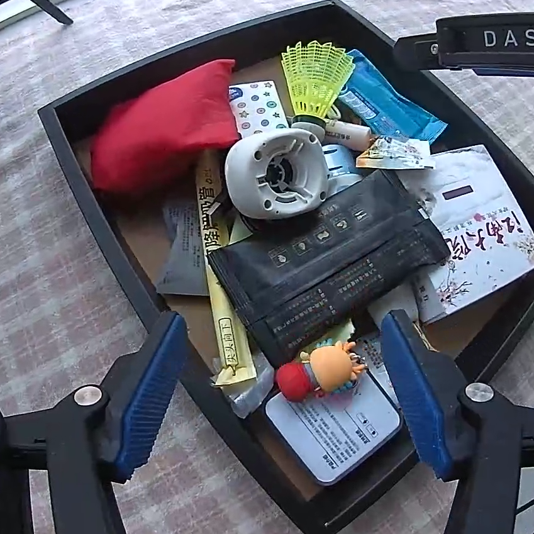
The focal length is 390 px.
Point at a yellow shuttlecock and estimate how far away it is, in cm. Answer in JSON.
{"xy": [314, 82], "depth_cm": 29.0}
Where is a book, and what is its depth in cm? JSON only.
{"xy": [487, 229], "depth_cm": 27.0}
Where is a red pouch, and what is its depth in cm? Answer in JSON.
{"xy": [160, 132], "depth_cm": 23.7}
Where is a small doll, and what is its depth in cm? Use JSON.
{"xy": [324, 371], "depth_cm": 20.0}
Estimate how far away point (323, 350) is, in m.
0.208
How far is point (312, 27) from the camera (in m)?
0.378
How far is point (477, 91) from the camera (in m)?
0.413
